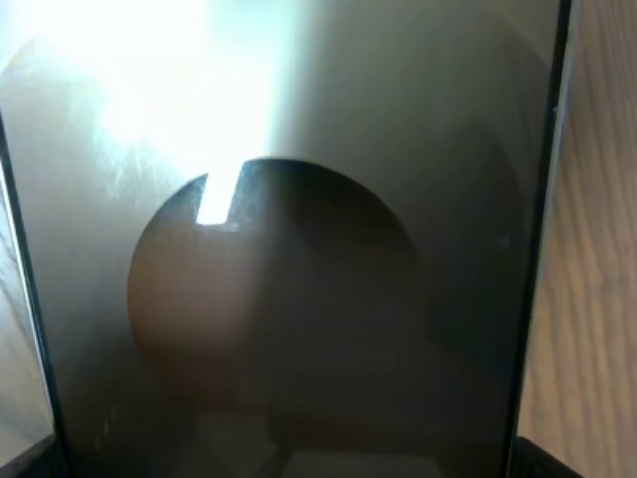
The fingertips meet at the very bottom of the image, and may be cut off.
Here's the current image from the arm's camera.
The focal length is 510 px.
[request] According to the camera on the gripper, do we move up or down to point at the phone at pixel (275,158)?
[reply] Up, in the camera frame.
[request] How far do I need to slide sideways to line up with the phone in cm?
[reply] 0.2 centimeters left to line up with the phone.
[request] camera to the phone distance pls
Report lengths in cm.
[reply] That's 7.1 centimeters.
